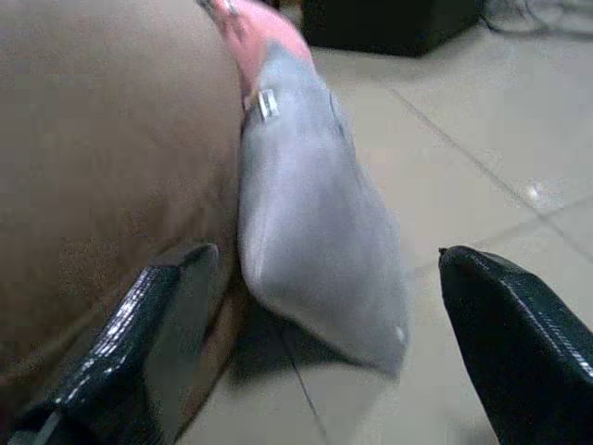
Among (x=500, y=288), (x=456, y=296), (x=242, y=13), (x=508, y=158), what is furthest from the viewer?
(x=508, y=158)

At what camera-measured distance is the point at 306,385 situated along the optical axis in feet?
1.683

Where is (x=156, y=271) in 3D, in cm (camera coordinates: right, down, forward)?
(-2.9, 0.9, 7.6)

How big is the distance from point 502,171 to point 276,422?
26.15 inches

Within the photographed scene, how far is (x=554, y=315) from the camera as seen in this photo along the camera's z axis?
67 millimetres

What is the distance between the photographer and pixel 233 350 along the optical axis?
1.762 ft

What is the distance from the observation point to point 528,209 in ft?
2.378

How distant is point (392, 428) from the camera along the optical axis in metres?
0.479

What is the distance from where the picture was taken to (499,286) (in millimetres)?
76

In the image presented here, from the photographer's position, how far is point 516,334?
0.070 meters

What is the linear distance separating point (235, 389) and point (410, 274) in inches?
12.83

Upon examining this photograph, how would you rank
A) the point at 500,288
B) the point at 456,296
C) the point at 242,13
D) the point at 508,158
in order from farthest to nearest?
the point at 508,158
the point at 242,13
the point at 456,296
the point at 500,288

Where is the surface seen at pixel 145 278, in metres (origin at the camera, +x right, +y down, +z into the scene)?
(-0.030, 0.010, 0.073)

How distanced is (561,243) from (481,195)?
161 millimetres

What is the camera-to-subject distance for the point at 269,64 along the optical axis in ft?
1.315

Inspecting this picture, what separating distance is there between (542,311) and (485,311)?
0.55 inches

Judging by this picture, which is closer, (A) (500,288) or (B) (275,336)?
(A) (500,288)

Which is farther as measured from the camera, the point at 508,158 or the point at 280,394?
the point at 508,158

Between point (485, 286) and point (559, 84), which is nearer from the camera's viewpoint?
point (485, 286)

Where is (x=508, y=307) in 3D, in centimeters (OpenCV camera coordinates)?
(4.0, 1.6, 7.3)

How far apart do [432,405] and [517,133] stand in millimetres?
674

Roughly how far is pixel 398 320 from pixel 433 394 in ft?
0.378

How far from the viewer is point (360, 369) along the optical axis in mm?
527
